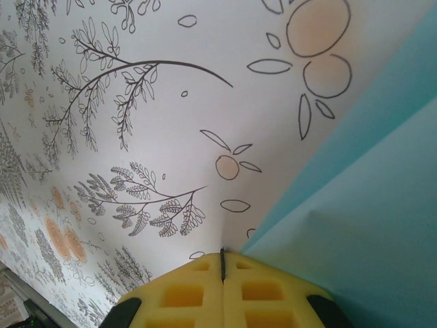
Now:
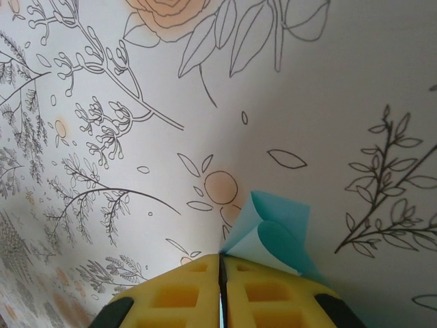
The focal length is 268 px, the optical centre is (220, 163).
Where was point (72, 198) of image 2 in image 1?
[80, 89]
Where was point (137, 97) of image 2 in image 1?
out of view
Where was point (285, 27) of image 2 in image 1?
out of view
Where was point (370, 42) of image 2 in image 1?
out of view
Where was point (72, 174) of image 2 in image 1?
[84, 52]
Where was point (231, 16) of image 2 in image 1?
out of view
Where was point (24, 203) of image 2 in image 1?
[22, 108]
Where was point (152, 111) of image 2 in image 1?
out of view
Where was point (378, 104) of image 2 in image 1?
out of view
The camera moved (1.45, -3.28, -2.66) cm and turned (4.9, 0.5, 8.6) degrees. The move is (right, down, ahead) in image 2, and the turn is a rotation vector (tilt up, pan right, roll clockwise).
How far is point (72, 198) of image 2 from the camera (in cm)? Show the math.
Match in image 1: (80, 89)
Lens distortion: small
With the camera's turn undone = (80, 89) rotated by (-4.9, -0.5, -8.6) degrees = (72, 134)
Parallax in y = 134 - 198 = -64 px
Pixels from centre = 134 - 163 = -29 px
Depth = (focal length · move down - pixels from centre · move ahead) / parallax = (268 · (-3.28) - (-29) · (-2.66)) / (-64) = (-879.04 - 77.14) / (-64) = -956.18 / (-64) = 14.9 cm
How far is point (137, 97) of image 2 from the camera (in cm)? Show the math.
Match in image 1: out of view, so can't triangulate
Depth ≈ 9.0 cm
